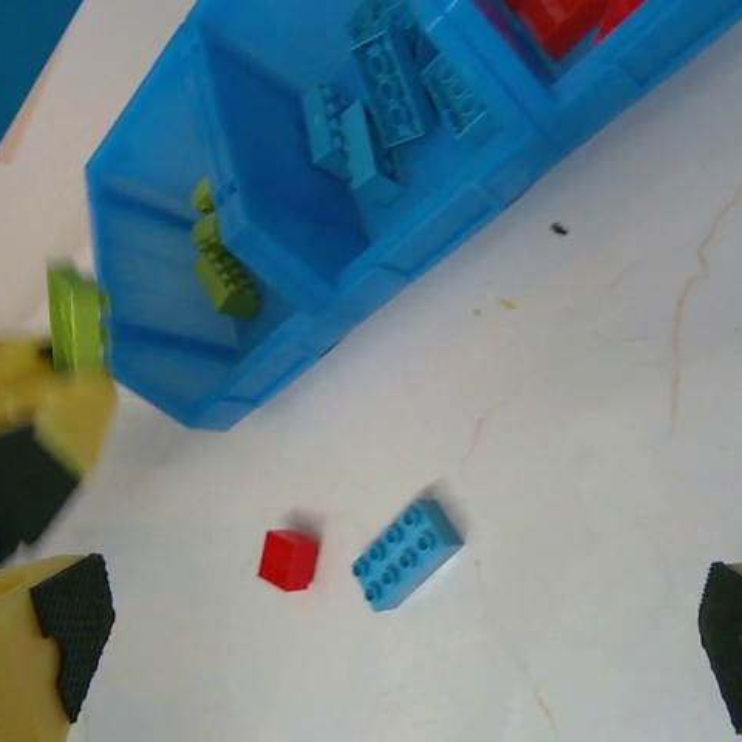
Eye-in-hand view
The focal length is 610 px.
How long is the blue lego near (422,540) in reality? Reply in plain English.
Somewhere around 2.6 inches.
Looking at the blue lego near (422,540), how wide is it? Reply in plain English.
Best guess: 1.4 inches.
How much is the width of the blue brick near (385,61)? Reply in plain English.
1.5 inches wide.
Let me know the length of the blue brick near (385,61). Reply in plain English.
Approximately 2.7 inches.
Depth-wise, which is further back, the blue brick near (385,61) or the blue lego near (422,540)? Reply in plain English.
The blue brick is further away.
